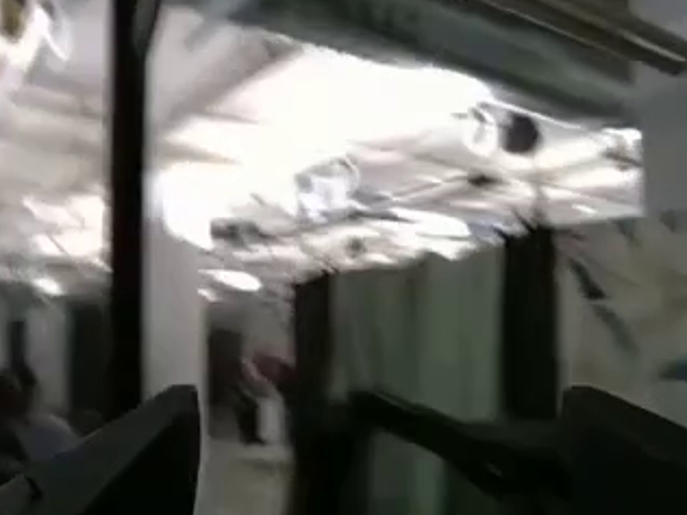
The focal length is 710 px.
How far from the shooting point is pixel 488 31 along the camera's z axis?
3.121m

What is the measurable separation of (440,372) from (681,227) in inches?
39.11

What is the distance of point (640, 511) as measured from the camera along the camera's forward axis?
0.275ft

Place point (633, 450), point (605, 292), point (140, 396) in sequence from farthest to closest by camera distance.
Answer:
point (605, 292), point (140, 396), point (633, 450)

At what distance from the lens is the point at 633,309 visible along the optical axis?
200.8 centimetres

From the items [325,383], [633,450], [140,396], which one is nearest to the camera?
[633,450]

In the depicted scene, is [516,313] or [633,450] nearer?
[633,450]

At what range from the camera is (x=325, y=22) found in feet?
9.204

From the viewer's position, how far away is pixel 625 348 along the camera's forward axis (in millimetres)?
2016

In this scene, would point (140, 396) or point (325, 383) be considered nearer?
point (140, 396)

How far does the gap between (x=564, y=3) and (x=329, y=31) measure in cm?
89.8

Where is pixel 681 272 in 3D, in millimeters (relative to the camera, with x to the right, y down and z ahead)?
(927, 44, 1939)

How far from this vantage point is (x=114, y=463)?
0.074 meters

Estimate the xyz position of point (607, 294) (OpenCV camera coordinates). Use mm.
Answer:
(775, 111, 2071)

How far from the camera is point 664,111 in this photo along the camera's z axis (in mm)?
3218

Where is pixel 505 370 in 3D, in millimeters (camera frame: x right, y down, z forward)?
(534, 375, 2314)

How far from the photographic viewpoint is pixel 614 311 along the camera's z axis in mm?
2049

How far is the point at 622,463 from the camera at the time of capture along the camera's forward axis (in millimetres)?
88

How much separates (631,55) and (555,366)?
5.156 ft

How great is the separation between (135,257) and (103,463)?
0.659 metres

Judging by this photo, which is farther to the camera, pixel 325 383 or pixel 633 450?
pixel 325 383

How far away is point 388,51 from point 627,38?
3.184 ft

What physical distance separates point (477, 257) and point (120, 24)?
1960mm
